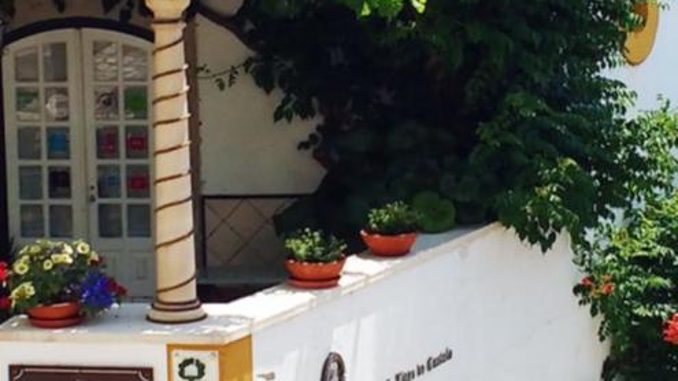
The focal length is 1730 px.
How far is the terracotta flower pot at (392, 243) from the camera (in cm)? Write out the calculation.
Edge pixels: (361, 237), (416, 240)
Real size ~ 30.5 cm
Apparent size = sqrt((416 - 361)**2 + (240 - 237)**2) = 55 px
Depth = focal length * real size / apparent size = 1730 * 30.5 / 55 = 959.4 cm
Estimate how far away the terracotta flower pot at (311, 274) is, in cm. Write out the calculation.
Edge pixels: (284, 265), (345, 263)
Real size ~ 30.3 cm
Apparent size = sqrt((345 - 284)**2 + (265 - 263)**2) = 61 px
Depth = focal length * real size / apparent size = 1730 * 30.3 / 61 = 859.3 cm
